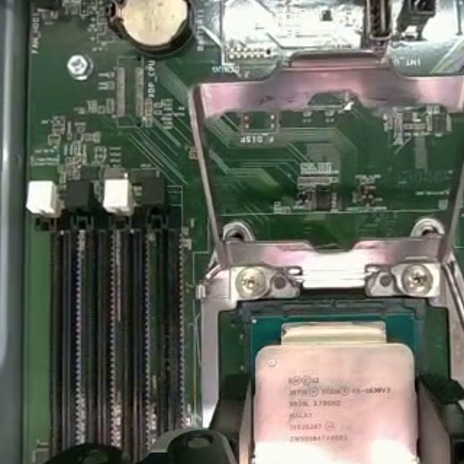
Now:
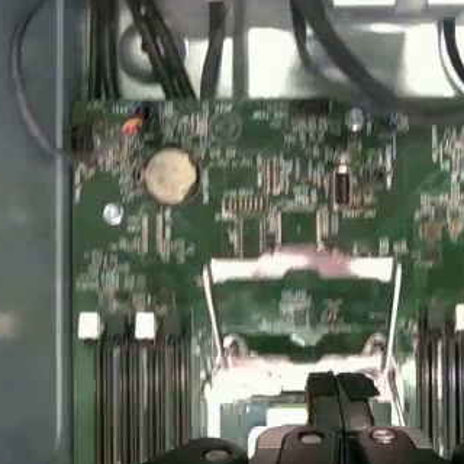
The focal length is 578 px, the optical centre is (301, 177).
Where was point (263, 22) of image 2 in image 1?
out of view
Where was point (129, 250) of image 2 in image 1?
[101, 114]
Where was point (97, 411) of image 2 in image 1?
[55, 324]
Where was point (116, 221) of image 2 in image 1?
[84, 75]
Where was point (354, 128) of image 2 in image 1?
out of view
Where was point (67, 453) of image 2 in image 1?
[13, 382]
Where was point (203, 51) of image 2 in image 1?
out of view
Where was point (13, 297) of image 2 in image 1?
out of view
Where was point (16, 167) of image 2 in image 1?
out of view
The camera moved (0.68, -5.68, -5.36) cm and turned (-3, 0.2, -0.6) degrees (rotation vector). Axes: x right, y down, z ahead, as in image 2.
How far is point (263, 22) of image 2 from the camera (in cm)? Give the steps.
In image 1: out of view, so can't triangulate
Depth by eye ≈ 24.0 cm
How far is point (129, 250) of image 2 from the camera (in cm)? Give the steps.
In image 1: (101, 114)
Lens distortion: small
Without the rotation = (101, 114) rotated by (3, -0.2, 0.6) degrees = (98, 81)
Shift in y = 81 - 250 = -169 px
Pixels from centre = 81 - 177 = -96 px
Depth = (focal length * move down - pixels from centre * move ahead) / shift = (578 * (-5.68) - (-96) * (-5.36)) / (-169) = (-3283.04 - 514.56) / (-169) = -3797.6 / (-169) = 22.5 cm
